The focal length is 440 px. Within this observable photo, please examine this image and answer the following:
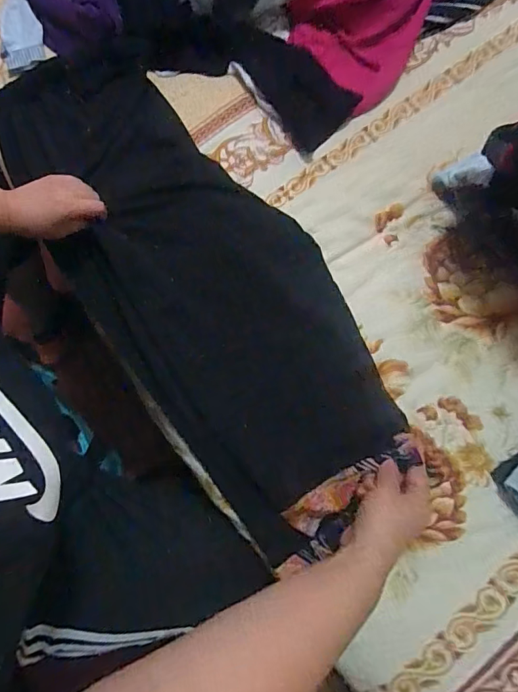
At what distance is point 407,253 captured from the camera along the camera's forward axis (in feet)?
1.95

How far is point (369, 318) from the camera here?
563 millimetres

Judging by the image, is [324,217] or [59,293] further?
[324,217]

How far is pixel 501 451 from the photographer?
54.5cm

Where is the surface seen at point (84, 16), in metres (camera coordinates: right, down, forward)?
(-0.251, -0.476, 0.545)

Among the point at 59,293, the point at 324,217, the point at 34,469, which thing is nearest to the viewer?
the point at 34,469

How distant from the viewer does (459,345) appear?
0.58 metres

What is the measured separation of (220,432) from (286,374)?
0.351ft

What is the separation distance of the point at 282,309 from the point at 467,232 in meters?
0.26

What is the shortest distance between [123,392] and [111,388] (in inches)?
0.61

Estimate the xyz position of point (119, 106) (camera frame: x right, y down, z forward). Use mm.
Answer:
(-198, -341, 561)

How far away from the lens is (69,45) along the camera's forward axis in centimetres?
54.9

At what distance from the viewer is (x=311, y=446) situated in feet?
1.77

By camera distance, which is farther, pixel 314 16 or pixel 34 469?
pixel 314 16

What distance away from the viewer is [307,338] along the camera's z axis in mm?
561

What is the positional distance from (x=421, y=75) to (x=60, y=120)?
52.1 cm

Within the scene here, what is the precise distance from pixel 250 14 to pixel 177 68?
0.12 meters

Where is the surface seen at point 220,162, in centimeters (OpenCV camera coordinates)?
(-5.4, -25.0, 56.3)

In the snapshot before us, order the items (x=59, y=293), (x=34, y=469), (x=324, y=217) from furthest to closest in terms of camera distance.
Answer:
(x=324, y=217) → (x=59, y=293) → (x=34, y=469)

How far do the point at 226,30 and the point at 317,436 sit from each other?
0.57m

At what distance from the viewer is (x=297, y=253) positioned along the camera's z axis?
0.56 meters

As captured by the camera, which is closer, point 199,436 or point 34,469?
point 34,469

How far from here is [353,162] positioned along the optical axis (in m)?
0.60
